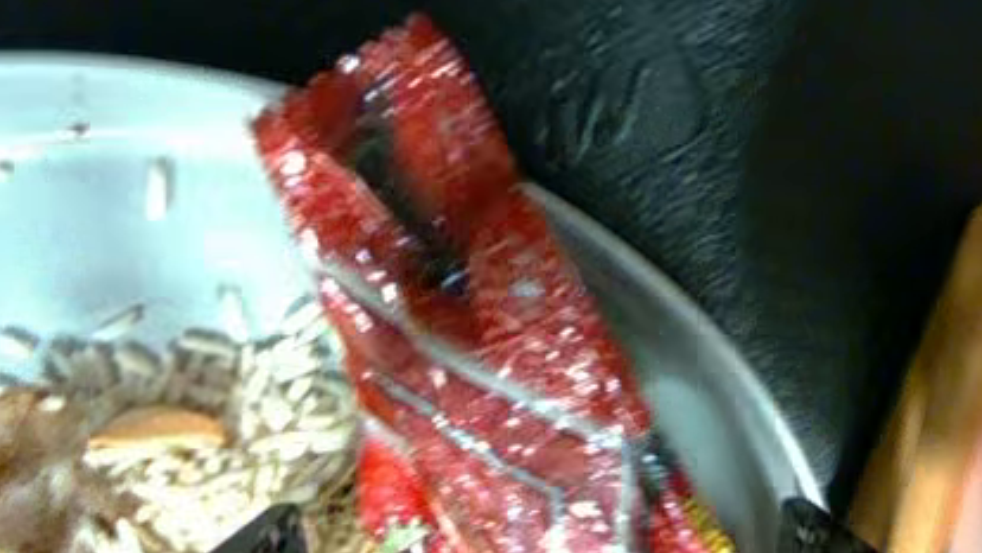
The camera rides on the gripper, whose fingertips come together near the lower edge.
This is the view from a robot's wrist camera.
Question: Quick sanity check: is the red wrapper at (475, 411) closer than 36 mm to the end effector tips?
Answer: yes

